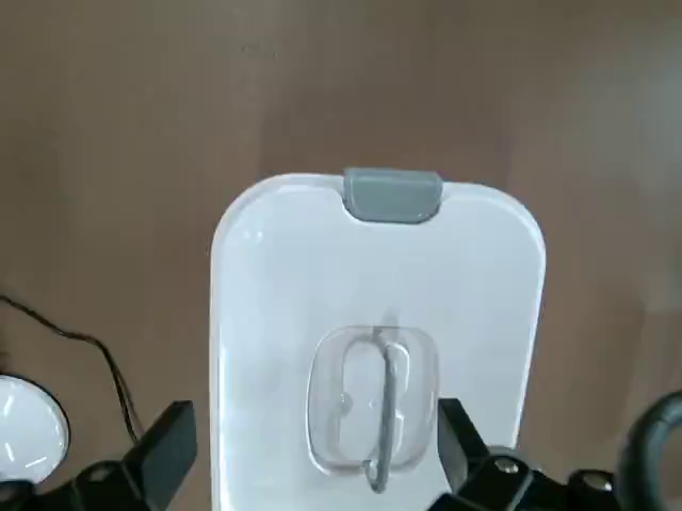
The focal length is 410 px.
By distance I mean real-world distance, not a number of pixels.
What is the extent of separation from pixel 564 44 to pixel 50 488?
72.0 cm

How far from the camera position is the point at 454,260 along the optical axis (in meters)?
0.278

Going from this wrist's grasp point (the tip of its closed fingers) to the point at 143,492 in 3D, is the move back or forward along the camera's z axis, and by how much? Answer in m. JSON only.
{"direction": "back", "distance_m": 0.052}

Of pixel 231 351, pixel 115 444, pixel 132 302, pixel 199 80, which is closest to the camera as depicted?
pixel 231 351

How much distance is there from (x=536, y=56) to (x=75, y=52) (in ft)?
1.420

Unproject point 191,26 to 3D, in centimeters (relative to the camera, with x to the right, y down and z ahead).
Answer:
(-13.7, -21.0, 37.1)

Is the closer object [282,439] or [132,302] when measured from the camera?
[282,439]

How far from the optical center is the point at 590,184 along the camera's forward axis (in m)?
0.436

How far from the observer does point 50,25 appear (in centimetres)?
36.2

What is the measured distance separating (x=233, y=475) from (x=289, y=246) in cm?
17.5

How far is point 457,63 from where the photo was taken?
397 mm

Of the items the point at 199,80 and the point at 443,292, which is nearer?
the point at 443,292

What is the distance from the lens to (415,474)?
318 millimetres

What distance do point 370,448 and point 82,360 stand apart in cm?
32.2

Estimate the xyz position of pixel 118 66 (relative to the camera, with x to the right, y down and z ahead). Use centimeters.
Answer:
(-20.4, -17.5, 37.4)

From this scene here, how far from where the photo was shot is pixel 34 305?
0.415 meters

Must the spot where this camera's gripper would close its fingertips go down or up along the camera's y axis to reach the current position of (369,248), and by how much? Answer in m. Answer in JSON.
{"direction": "up", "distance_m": 0.060}

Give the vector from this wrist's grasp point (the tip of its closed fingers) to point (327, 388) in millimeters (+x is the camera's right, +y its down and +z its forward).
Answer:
(-2, 38, 138)

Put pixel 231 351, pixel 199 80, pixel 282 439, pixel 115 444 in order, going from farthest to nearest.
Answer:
pixel 115 444, pixel 199 80, pixel 282 439, pixel 231 351

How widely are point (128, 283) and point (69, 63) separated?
210 mm

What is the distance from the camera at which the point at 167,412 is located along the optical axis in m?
0.126

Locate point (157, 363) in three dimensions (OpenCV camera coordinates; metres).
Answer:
(-0.198, 0.114, 0.440)

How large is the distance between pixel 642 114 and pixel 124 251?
54.8 cm

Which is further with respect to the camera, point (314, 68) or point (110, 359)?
point (110, 359)

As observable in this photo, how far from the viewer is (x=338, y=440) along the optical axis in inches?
11.98

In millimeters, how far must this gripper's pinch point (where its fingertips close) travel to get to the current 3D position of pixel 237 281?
133

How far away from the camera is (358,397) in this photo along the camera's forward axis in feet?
0.979
